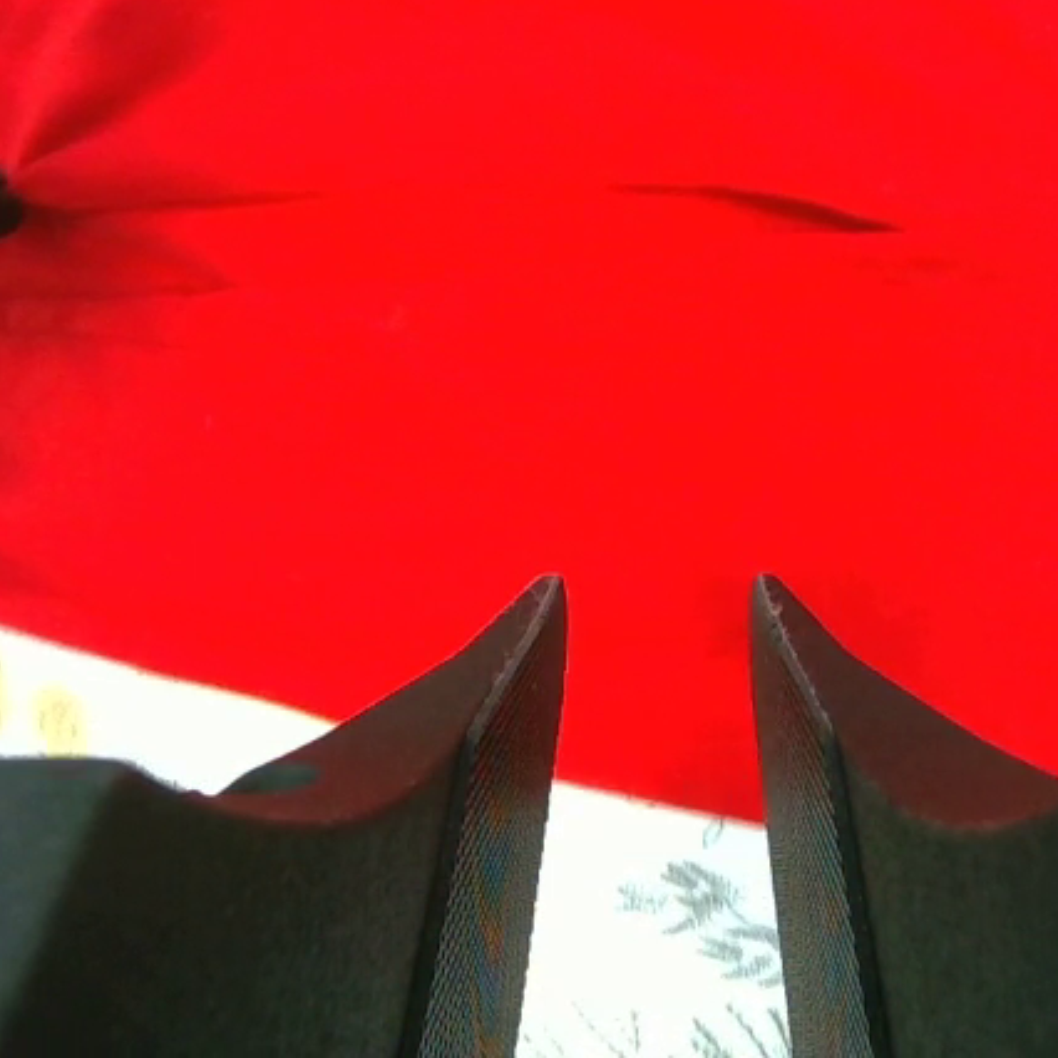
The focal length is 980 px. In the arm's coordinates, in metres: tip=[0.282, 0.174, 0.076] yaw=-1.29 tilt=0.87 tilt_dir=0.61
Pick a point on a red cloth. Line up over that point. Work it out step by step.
Red cloth: at (391, 311)
Going straight down, the gripper lands at: (764, 546)
Offset right in the picture ≈ -0.088 m
Offset up in the picture ≈ 0.052 m
Picture right, in the arm's axes = (cos(yaw), sin(yaw)) = (cos(-1.29), sin(-1.29)) = (0.277, -0.961)
Picture up, in the arm's axes = (-sin(yaw), cos(yaw)) = (0.961, 0.277)
Move = offset right × picture right + offset up × picture up = -0.088 × (0.277, -0.961) + 0.052 × (0.961, 0.277) = (0.026, 0.099) m
New position = tip + move = (0.282, 0.174) + (0.026, 0.099) = (0.308, 0.273) m
Length of the move = √(0.026² + 0.099²) = 0.102 m
Already lined up (within 0.02 m)? 0.102 ≥ 0.02, so no
